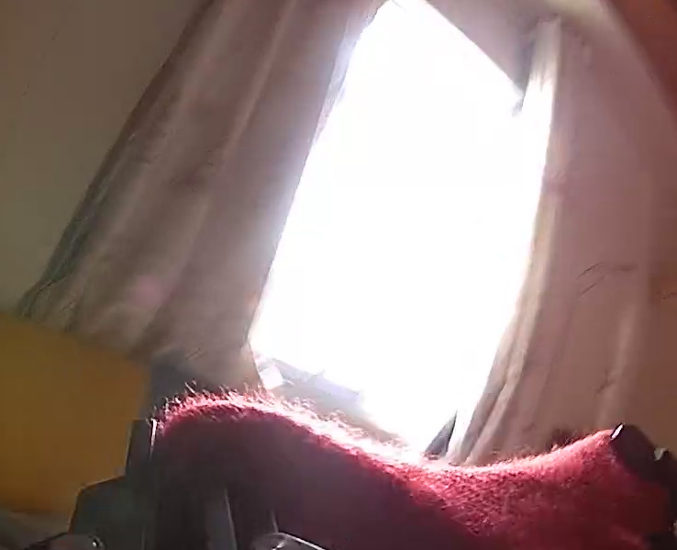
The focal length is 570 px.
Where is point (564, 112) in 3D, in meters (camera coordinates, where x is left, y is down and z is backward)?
(-0.998, -0.663, -2.207)

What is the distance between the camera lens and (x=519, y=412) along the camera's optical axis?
197.9 centimetres

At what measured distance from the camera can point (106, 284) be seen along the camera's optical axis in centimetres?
118.0

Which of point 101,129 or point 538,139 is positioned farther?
point 538,139

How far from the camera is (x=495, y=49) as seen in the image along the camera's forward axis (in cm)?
214.0

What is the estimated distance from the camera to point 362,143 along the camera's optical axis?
1666mm

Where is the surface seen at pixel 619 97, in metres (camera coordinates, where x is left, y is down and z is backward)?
(-1.566, -0.904, -2.662)

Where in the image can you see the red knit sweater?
(486, 526)

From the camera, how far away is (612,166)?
2563 mm

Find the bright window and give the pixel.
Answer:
(405, 230)

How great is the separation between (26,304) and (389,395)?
3.822 ft

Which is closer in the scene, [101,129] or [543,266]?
[101,129]

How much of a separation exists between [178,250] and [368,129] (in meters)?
0.763

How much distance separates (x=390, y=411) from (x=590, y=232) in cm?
129.4

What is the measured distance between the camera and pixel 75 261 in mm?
1156

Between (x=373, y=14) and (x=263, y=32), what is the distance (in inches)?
15.90

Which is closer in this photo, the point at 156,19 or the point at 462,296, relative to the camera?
the point at 156,19

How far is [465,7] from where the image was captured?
201.4 centimetres

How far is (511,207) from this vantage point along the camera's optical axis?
2.102 metres
